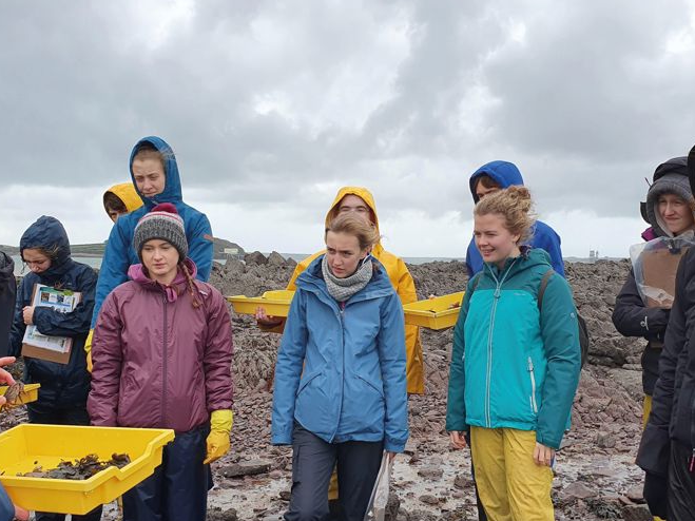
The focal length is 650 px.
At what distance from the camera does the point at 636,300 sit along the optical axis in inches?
151

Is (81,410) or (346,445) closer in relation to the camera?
(346,445)

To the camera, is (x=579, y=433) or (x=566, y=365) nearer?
(x=566, y=365)

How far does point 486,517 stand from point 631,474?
286 centimetres

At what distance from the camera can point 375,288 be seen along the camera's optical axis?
3.54 m

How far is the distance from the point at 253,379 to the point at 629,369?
630 cm

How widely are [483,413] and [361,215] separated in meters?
1.29

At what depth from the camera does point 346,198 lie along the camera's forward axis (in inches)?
164

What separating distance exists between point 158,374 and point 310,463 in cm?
92

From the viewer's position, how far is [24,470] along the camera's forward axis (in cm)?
275

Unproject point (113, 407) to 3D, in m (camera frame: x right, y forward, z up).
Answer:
(-1.24, 3.46, -0.78)

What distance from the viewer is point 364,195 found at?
4.16 meters

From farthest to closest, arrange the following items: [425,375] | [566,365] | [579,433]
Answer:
[425,375], [579,433], [566,365]

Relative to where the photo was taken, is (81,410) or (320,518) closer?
(320,518)

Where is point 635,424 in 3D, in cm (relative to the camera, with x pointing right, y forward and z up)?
(364, 822, -207)

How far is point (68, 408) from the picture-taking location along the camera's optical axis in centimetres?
433

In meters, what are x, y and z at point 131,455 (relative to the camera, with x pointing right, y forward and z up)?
(-0.92, 2.78, -0.83)

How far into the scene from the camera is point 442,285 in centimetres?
1724

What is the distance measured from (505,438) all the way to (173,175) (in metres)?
2.65

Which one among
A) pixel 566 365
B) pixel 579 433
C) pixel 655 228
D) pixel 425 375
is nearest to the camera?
pixel 566 365

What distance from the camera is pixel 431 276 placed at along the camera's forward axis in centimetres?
1843

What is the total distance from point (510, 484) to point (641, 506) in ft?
6.72

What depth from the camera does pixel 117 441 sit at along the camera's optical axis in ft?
9.28
